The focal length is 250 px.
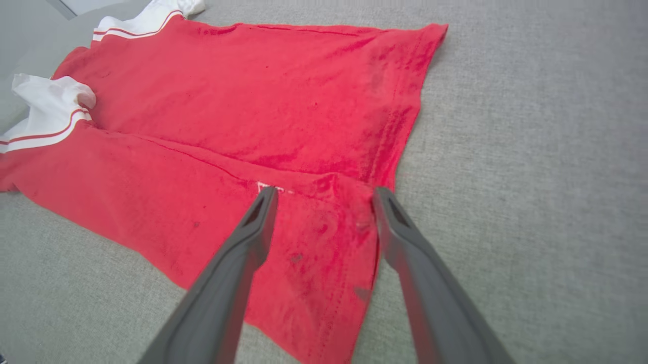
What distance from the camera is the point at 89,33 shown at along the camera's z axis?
1.287 ft

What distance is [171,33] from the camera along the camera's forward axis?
0.287 metres

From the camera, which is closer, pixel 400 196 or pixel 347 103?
pixel 400 196

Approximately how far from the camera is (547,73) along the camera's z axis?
0.162 meters

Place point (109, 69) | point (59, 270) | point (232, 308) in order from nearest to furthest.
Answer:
point (232, 308), point (59, 270), point (109, 69)

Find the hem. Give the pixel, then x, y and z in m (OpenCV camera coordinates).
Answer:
(399,126), at (0.051, -0.034, 0.161)

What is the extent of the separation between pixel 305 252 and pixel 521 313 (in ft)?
0.365

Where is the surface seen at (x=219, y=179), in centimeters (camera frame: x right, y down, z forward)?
(-7.3, 0.1, 17.5)

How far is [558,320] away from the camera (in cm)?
10.9

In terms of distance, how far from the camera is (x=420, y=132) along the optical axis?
161 mm

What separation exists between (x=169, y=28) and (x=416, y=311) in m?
0.371

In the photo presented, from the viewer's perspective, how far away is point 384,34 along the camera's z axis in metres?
0.193

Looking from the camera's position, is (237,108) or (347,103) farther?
(237,108)

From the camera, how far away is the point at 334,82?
7.59 inches

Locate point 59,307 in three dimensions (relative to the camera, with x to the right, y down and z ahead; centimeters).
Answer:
(-20.4, 10.1, 17.9)

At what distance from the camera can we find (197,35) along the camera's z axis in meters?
0.274

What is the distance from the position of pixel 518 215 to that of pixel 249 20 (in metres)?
0.310

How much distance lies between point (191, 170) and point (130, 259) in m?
0.078
